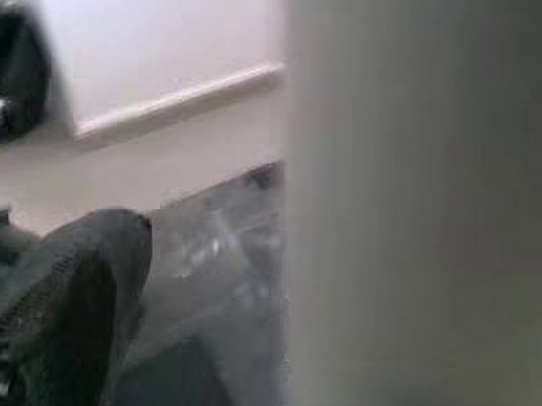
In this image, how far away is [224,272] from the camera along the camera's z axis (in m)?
0.22

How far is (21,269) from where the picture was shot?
0.229 ft

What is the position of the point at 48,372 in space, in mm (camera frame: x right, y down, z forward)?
(-25, 19, 65)

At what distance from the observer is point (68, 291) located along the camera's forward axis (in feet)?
0.23

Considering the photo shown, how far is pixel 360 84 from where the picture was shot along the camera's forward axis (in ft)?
0.15

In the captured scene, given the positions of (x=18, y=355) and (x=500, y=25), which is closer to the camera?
(x=500, y=25)

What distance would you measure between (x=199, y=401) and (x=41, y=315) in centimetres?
12.3

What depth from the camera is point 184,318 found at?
0.20 m

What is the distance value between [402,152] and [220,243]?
0.612 ft

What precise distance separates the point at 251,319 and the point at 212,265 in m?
0.03

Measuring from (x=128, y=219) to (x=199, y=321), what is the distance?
115 millimetres

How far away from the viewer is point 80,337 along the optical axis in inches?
2.79

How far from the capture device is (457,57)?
0.04 metres

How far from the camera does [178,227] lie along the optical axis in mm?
236

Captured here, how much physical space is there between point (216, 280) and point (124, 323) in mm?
133

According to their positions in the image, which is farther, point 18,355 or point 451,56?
point 18,355

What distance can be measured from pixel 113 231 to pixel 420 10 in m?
0.06

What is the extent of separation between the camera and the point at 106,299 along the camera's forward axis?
0.253ft

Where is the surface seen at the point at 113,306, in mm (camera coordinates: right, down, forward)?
(-22, 14, 79)

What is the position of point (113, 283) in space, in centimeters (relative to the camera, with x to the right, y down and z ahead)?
(-2.2, 1.1, 7.9)
